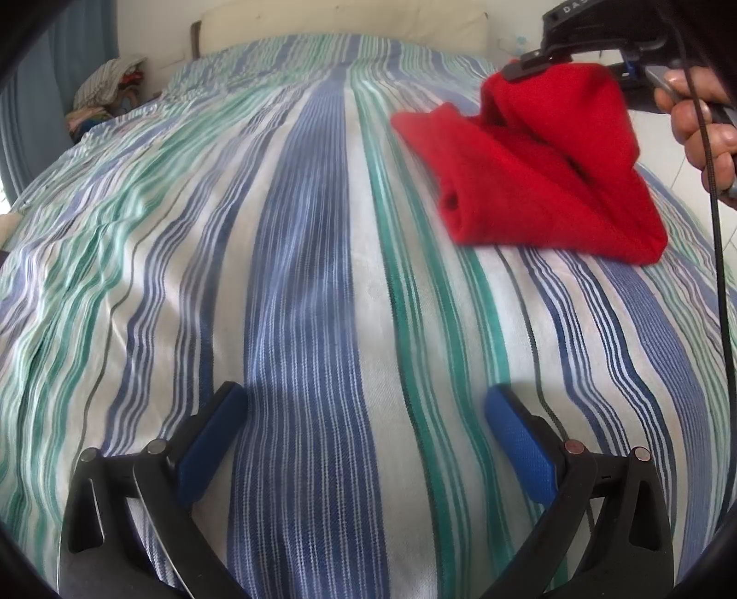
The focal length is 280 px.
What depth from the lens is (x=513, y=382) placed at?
3.49 inches

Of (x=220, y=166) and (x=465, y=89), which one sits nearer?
(x=220, y=166)

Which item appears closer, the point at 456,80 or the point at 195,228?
the point at 195,228

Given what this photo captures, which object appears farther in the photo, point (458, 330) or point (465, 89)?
point (465, 89)

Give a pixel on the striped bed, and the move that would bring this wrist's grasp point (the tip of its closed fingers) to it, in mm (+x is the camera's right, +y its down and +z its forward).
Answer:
(300, 276), offset (-27, -47, -15)

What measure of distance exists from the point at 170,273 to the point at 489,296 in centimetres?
14.5

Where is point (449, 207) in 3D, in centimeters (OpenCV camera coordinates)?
(4.5, -5.3, 14.3)

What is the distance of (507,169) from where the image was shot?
0.495ft

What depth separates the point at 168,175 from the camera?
177 mm

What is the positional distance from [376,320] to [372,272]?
25mm

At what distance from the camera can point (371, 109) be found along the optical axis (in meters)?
0.269

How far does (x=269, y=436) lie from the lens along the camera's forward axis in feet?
0.254

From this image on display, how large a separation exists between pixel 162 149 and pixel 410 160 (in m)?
0.272

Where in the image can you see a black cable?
(718, 276)

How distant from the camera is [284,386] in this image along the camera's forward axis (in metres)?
0.085

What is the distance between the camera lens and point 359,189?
0.529 ft

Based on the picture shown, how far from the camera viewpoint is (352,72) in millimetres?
703

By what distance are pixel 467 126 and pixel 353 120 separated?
0.122 m

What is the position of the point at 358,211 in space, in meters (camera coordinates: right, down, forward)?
(-0.004, -0.050, 0.147)

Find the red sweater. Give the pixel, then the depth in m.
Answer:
[544,184], 0.142 m
